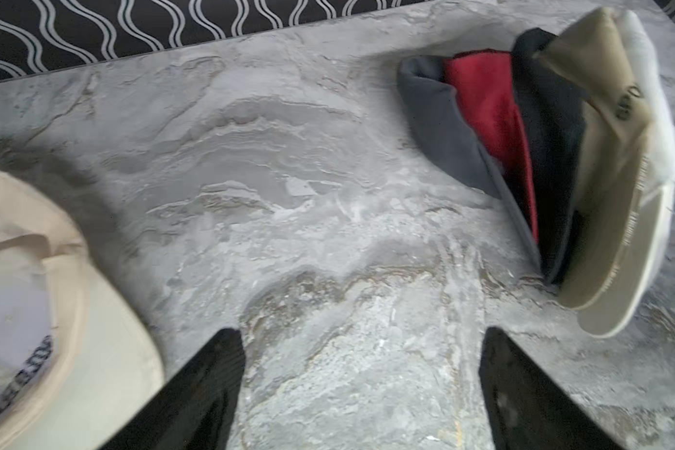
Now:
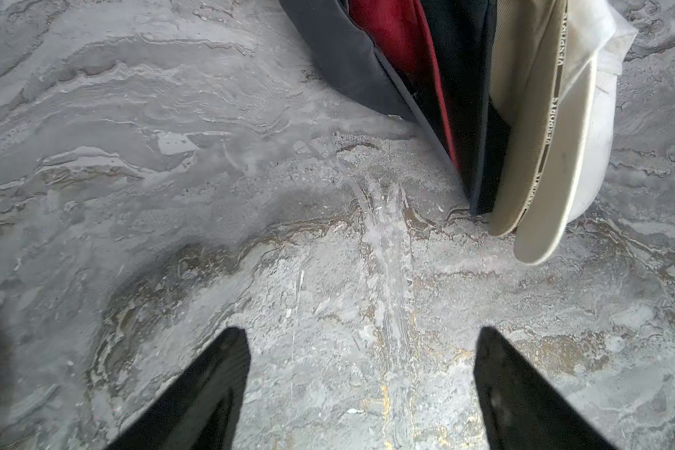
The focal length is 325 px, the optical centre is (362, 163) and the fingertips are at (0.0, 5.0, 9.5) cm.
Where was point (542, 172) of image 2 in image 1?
[620, 266]
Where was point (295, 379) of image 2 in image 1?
[385, 401]
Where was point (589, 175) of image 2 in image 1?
[653, 270]
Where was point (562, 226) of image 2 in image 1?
[631, 311]
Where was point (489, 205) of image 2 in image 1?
[559, 279]
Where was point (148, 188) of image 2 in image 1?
[277, 221]
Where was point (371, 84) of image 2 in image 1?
[466, 165]
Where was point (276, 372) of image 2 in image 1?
[370, 392]
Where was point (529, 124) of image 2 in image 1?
[607, 225]
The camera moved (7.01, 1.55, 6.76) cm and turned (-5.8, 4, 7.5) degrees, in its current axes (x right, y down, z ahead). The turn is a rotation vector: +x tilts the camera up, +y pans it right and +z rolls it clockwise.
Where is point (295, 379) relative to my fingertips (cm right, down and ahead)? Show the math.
Match in image 1: (385, 401)
Lens distortion: small
Without the rotation = (385, 401) rotated by (5.8, -4, -7.5) degrees = (388, 350)
Disparity in x = 388 − 295 = 93 px
Pixels from centre = 388 − 362 = 26 px
Depth = (focal length × move right − pixels from centre × move ahead) / disparity = (325 × 7.01 − 26 × 6.76) / 93 = (2278.25 − 175.76) / 93 = 2102.49 / 93 = 22.6 cm
Right of the camera ≈ -4.7 cm
Down from the camera ≈ 14.1 cm
From the fingertips = (right, down, depth) − fingertips = (-4.7, 14.1, 22.6) − (0.0, 5.0, 9.5) = (-4.7, 9.1, 13.1) cm
Between the fingers? no
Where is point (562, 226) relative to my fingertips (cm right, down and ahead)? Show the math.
Match in image 1: (631, 311)
Lens distortion: small
Without the rotation = (631, 311) rotated by (5.8, -4, -7.5) degrees = (600, 235)
Disparity in x = 600 − 562 = 38 px
Pixels from centre = 600 − 362 = 238 px
Depth = (focal length × move right − pixels from centre × move ahead) / disparity = (325 × 7.01 − 238 × 6.76) / 38 = (2278.25 − 1608.88) / 38 = 669.37 / 38 = 17.6 cm
Right of the camera ≈ 10.9 cm
Down from the camera ≈ 3.2 cm
From the fingertips = (right, down, depth) − fingertips = (10.9, 3.2, 17.6) − (0.0, 5.0, 9.5) = (10.9, -1.8, 8.1) cm
Between the fingers? no
